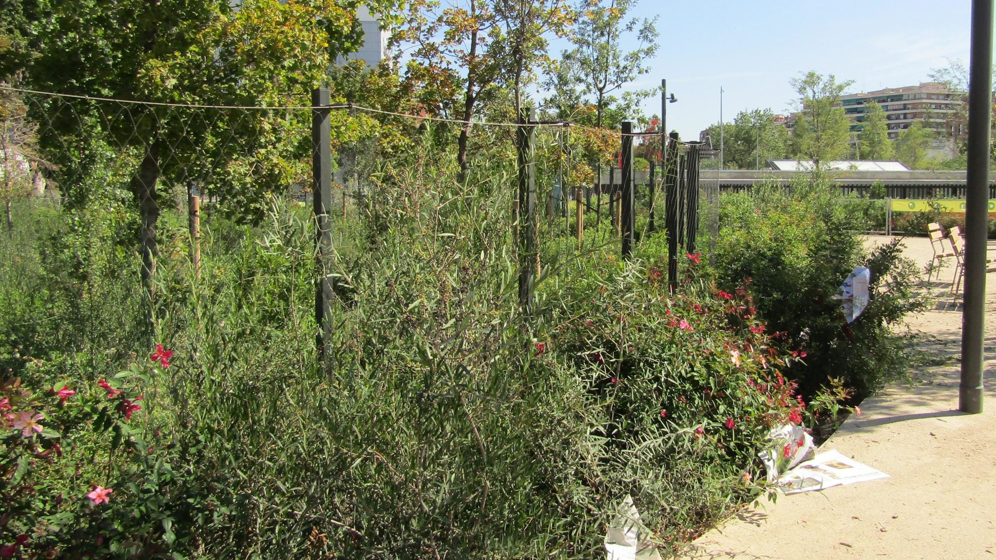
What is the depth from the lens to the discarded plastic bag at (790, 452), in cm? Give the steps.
Edges: (765, 470), (812, 437)
True size across the line of sight ≈ 29.7 cm
Size in pixels = √((812 - 765)² + (470 - 437)²) = 57 px
Focal length ≈ 780 px
Distance = focal length × true size / size in pixels = 780 × 29.7 / 57 = 406.4 cm
